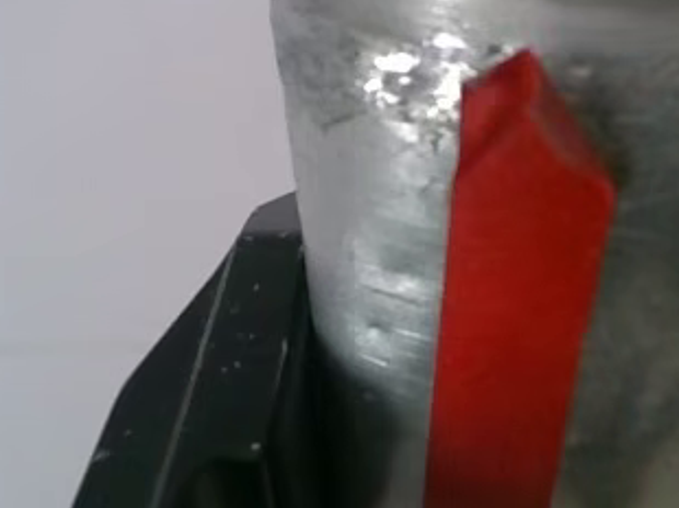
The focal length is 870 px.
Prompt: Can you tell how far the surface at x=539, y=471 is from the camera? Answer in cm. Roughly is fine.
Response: 6

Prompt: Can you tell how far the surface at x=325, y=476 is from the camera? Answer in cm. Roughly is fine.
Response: 8

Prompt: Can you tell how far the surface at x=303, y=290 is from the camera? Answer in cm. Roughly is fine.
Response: 7

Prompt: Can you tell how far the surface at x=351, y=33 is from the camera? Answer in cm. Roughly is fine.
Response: 6

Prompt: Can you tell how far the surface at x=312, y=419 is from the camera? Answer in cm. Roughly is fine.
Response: 7

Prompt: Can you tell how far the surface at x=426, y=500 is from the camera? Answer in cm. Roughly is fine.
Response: 6

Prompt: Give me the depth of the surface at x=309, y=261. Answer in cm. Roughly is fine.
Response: 7

